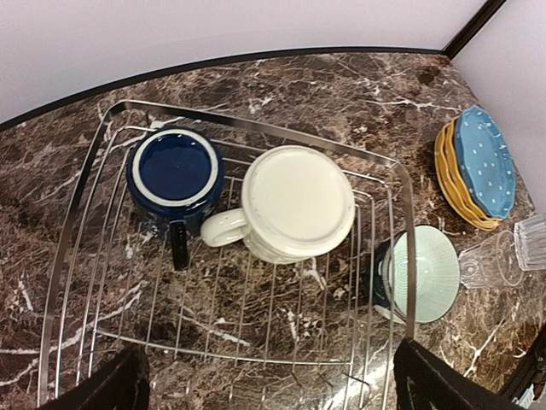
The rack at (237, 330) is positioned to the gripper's left.
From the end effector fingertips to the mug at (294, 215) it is one hundred fifty-five millimetres.
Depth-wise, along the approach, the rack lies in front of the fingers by one hundred fifty-six millimetres.
